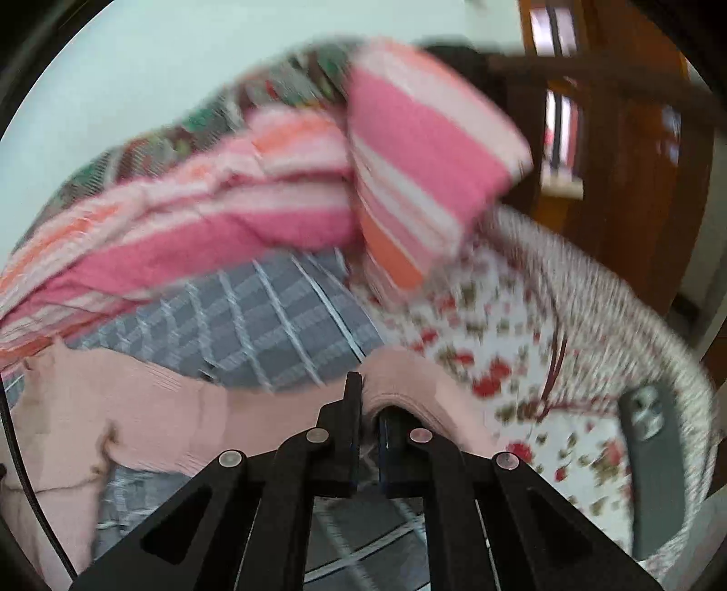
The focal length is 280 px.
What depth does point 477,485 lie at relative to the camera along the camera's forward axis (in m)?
0.063

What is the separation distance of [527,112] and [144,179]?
23.10 inches

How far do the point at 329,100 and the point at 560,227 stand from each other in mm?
375

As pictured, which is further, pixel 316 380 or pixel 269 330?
pixel 269 330

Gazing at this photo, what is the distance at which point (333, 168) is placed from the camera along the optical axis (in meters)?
0.305

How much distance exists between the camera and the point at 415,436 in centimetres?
7.8

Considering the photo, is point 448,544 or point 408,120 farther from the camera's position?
point 408,120

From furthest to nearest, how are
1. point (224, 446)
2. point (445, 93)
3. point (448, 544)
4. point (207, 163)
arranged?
1. point (207, 163)
2. point (445, 93)
3. point (224, 446)
4. point (448, 544)

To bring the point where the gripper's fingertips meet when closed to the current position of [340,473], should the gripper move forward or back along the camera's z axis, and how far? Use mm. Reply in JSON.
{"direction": "back", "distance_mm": 62}

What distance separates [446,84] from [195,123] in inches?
15.69

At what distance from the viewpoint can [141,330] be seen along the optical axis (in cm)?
26.3

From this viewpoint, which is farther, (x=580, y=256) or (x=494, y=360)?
(x=580, y=256)

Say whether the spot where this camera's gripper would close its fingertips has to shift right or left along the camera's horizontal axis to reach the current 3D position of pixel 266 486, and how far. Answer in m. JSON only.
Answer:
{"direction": "left", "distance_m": 0.026}

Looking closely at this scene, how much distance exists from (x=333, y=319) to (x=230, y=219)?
180 mm

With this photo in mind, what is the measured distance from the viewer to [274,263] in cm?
30.9

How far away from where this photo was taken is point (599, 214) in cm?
25.2

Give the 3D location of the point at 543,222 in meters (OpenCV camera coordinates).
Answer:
(0.250, -0.126, 0.332)

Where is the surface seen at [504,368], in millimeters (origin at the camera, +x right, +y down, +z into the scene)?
(112, 48, 208)

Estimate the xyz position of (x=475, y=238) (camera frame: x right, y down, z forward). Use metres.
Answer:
(0.148, -0.098, 0.362)

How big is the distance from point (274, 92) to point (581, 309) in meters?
0.470

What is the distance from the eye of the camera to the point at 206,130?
32.9 centimetres

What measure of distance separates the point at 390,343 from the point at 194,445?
0.190 metres

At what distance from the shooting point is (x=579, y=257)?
0.860ft

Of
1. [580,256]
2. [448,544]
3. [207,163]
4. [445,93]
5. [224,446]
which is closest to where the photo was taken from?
[448,544]

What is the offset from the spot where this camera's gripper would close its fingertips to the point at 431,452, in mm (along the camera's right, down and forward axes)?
(17, 4, -59)

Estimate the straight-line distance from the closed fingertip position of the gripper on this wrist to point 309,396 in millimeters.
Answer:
94

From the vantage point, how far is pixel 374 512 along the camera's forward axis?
13.5 cm
